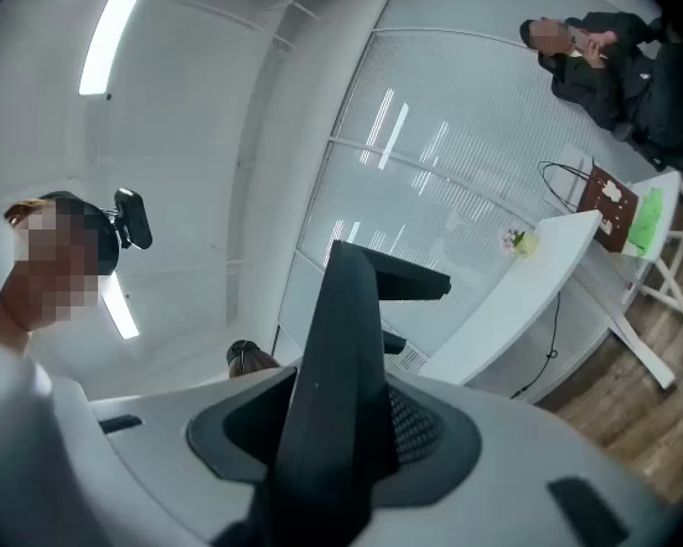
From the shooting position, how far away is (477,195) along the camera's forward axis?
0.913 m

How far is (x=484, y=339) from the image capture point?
0.819 m

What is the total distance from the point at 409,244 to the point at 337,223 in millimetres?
628

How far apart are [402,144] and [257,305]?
266.1 cm

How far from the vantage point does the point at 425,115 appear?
951 mm

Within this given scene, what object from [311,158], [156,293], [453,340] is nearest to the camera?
[453,340]

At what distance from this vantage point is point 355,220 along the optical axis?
4.744 feet

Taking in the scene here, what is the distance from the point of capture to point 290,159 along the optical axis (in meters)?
1.677

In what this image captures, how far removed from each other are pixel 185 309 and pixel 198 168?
2.040 m

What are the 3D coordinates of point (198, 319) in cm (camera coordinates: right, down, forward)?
(-235.9, 75.7, 257.7)

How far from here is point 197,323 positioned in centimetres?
259.2

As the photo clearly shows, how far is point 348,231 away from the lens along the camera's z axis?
4.918ft

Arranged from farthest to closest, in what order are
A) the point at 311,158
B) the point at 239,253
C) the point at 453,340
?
1. the point at 239,253
2. the point at 311,158
3. the point at 453,340

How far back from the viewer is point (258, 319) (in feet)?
8.928

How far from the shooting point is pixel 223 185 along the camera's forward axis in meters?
1.847

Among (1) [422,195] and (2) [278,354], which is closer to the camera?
(1) [422,195]

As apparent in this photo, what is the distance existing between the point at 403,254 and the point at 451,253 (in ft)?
1.039

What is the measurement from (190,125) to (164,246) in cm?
136.3

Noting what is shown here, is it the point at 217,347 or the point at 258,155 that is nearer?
the point at 258,155

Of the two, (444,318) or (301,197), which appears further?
(301,197)

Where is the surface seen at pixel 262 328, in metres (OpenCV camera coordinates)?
(-1.231, 0.852, 2.702)

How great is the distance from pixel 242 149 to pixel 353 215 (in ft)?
5.512

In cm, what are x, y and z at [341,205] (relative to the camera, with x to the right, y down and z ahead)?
(0.4, -56.3, 150.1)
